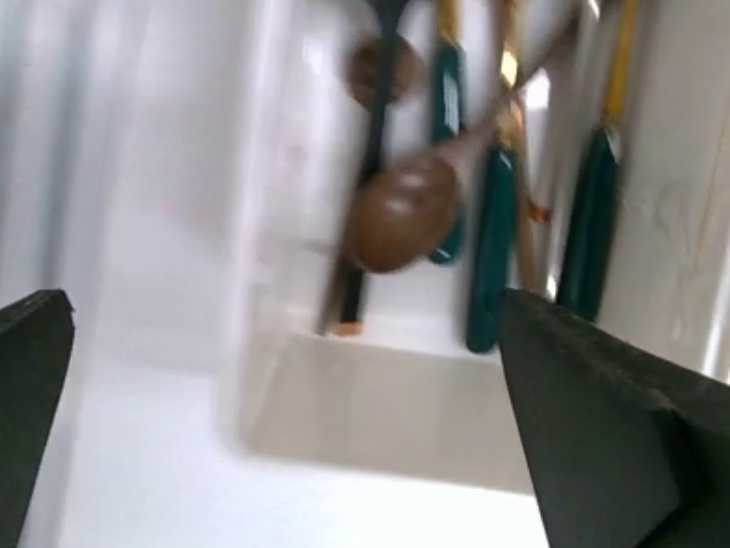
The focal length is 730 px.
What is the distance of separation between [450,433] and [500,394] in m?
0.044

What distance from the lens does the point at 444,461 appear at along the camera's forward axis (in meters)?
0.236

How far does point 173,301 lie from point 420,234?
0.115 m

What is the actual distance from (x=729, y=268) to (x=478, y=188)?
9.8 centimetres

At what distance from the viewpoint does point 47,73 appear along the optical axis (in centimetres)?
30.5

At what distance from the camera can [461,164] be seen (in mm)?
272

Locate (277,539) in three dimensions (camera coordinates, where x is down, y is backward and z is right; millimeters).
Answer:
(119, -332, -40)

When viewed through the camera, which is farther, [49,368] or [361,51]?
[361,51]

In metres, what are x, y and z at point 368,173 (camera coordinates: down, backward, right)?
(-0.038, -0.276, 0.001)

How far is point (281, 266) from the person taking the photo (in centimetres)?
28.6

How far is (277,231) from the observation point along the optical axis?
279 mm

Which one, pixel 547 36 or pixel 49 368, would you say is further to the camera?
pixel 547 36

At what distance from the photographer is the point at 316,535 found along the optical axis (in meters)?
0.331

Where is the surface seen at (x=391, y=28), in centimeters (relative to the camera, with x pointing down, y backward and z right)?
(-8.7, -25.6, 0.9)

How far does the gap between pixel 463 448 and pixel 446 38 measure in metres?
0.148

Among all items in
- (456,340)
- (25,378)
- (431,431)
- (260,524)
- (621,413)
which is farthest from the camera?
(260,524)

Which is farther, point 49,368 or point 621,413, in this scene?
point 49,368

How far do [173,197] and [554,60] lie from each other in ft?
0.529

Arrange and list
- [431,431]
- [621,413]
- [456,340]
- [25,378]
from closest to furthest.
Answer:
1. [621,413]
2. [25,378]
3. [431,431]
4. [456,340]

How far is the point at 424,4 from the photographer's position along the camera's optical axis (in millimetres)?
271

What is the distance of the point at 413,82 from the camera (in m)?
0.272

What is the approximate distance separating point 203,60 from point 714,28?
184 millimetres

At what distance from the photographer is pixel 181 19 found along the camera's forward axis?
284 millimetres
